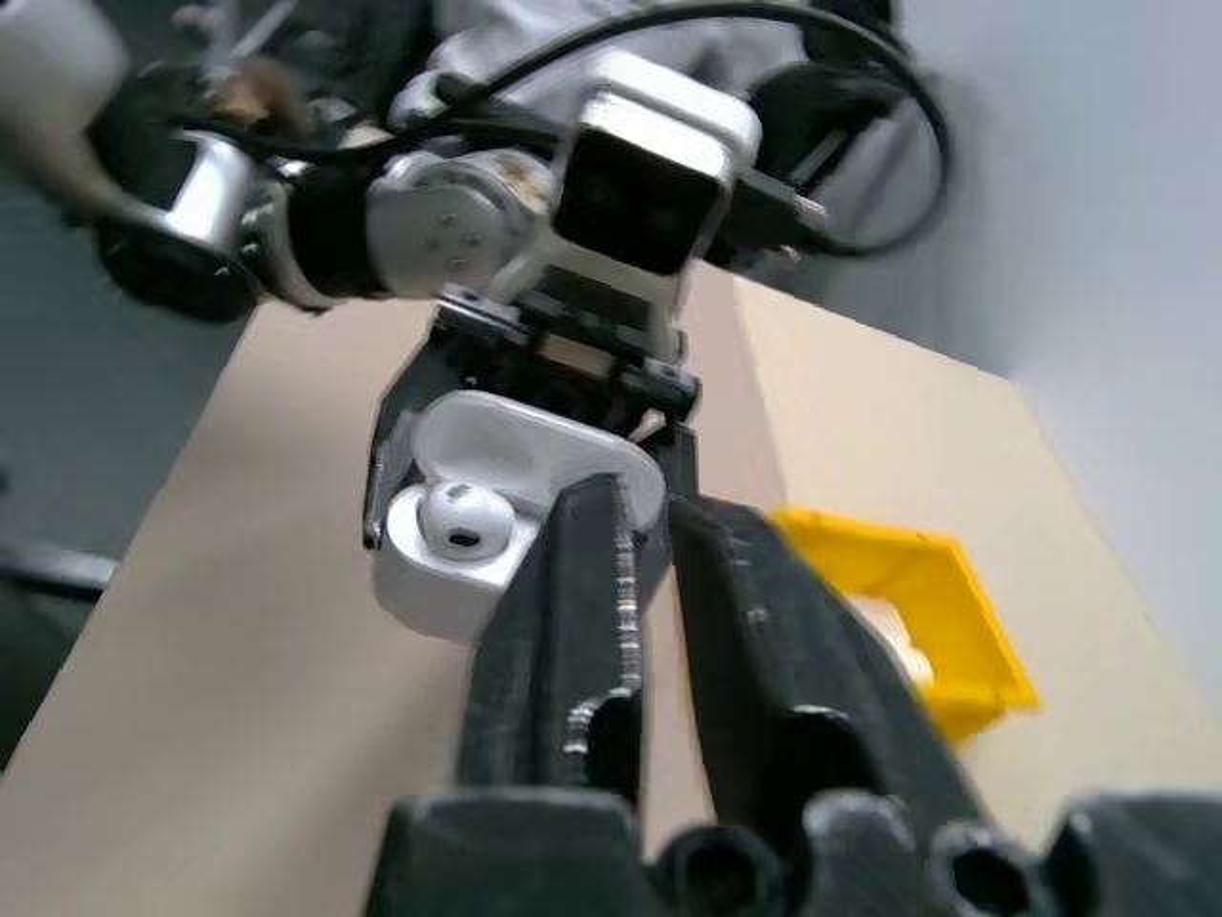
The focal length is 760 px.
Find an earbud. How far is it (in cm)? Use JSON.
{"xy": [464, 520], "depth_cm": 14.9}
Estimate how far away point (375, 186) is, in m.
0.309
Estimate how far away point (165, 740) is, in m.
0.310
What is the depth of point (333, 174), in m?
0.317
